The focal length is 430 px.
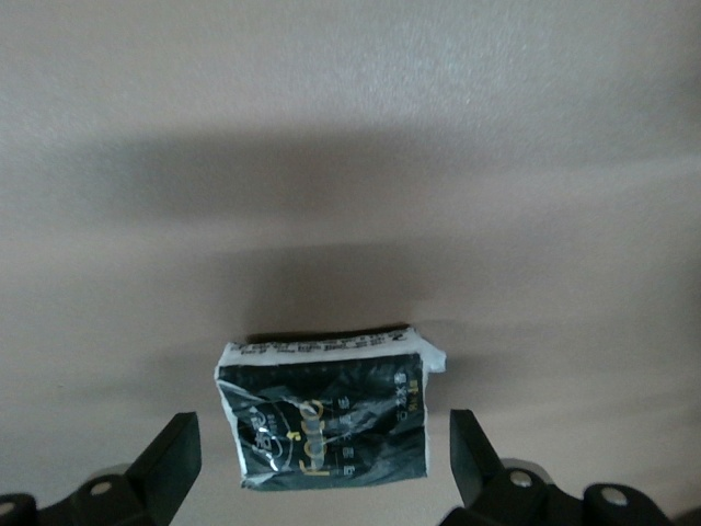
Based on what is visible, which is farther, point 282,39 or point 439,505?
point 439,505

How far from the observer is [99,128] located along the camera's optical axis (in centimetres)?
14.5

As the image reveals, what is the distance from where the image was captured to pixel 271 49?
0.447 feet

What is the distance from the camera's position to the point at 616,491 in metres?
0.095

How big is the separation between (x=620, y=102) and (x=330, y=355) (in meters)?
0.130

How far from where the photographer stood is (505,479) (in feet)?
0.341

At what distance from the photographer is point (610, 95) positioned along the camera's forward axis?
5.47 inches

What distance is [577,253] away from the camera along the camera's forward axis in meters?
0.156

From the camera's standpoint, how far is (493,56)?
5.35 inches

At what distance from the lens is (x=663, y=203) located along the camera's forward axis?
0.150 metres

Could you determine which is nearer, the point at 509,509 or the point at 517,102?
the point at 509,509

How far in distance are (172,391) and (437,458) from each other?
11.8cm

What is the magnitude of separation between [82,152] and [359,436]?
13.9 cm

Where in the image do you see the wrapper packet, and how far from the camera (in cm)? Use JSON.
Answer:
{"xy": [325, 422], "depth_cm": 14.8}

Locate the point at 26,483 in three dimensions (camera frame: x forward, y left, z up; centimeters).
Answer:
(19.4, 15.1, -10.1)

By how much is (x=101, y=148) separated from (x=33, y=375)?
0.103 m

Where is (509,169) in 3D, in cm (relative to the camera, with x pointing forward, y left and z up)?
(14.7, -5.4, 3.3)

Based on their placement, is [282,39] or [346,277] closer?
[282,39]
